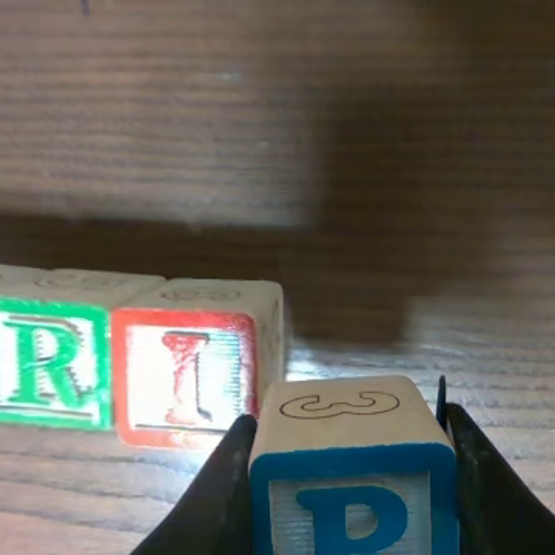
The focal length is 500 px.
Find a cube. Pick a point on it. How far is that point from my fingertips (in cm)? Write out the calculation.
Where the fingertips would meet: pixel (336, 458), depth ≈ 9.5 cm
Cube: pixel (353, 452), depth ≈ 7.2 cm
Forward = object depth - fingertip depth = 7.2 - 9.5 = -2.3 cm
Right of the fingertips ≈ 0.3 cm
Down from the fingertips ≈ -0.9 cm
Distance = √(forward² + right² + down²) = √((-2.3)² + 0.3² + (-0.9)²) = 2.5 cm
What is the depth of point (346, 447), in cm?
7.2
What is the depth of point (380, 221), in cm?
12.2
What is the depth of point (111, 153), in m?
0.123
